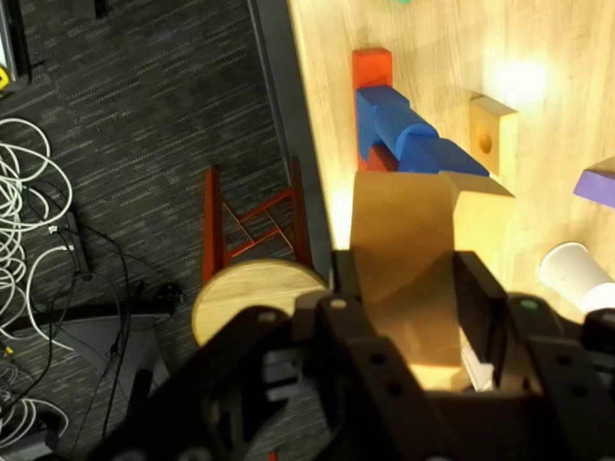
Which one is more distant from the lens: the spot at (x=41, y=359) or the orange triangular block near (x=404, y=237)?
The spot at (x=41, y=359).
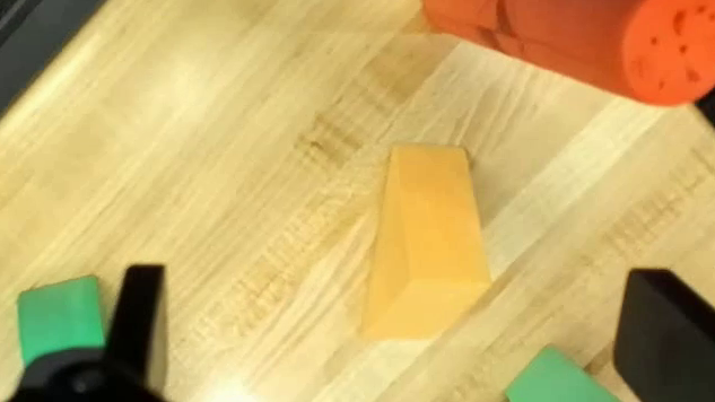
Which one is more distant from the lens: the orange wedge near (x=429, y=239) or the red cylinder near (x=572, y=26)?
The orange wedge.
